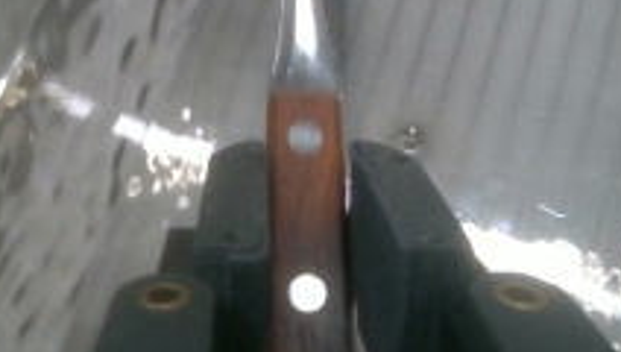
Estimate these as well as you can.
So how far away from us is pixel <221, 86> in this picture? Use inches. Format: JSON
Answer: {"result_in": 7.6}
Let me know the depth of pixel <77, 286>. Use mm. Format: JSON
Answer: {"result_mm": 178}
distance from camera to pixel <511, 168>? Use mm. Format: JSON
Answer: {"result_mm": 188}
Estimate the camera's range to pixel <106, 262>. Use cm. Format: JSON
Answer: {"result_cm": 17.9}
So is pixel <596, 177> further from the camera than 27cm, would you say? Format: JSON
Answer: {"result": false}
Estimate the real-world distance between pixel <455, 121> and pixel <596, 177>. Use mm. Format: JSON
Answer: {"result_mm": 41}
